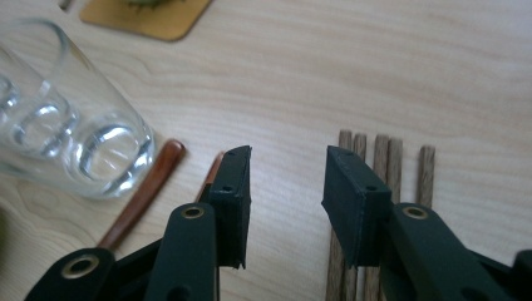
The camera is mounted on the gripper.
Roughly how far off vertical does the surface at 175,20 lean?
89°.

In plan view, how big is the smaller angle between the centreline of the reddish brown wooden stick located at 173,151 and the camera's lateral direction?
61°.

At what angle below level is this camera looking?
62°.

